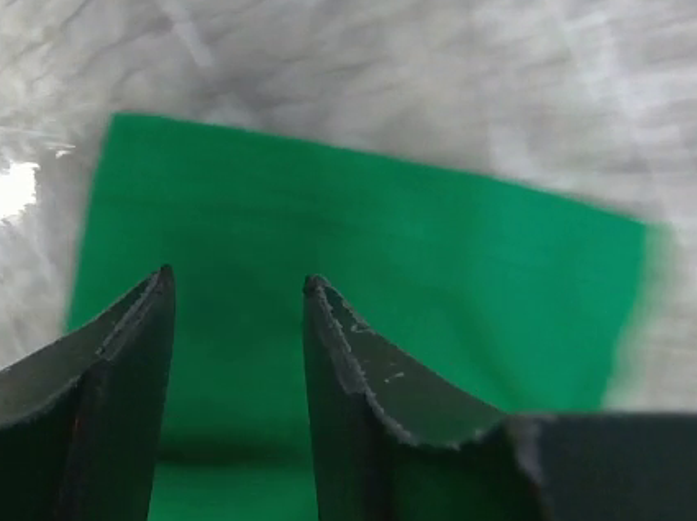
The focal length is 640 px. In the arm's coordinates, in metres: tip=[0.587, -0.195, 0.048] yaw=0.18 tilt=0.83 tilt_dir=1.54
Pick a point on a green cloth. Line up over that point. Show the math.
Green cloth: at (504, 282)
Spot straight below the gripper: (222, 271)
Error right in the picture ≈ 0.083 m
Error up in the picture ≈ -0.005 m
Picture right, in the arm's axes = (cos(yaw), sin(yaw)) = (cos(0.18), sin(0.18)) = (0.984, 0.179)
Picture up, in the arm's axes = (-sin(yaw), cos(yaw)) = (-0.179, 0.984)
Move = error right × picture right + error up × picture up = 0.083 × (0.984, 0.179) + (-0.005) × (-0.179, 0.984) = (0.083, 0.010) m
Target = tip + move = (0.587, -0.195) + (0.083, 0.010) = (0.670, -0.185) m
Length of the move = √(0.083² + 0.010²) = 0.084 m
Lined up before the move (within 0.02 m)? 0.084 ≥ 0.02, so no
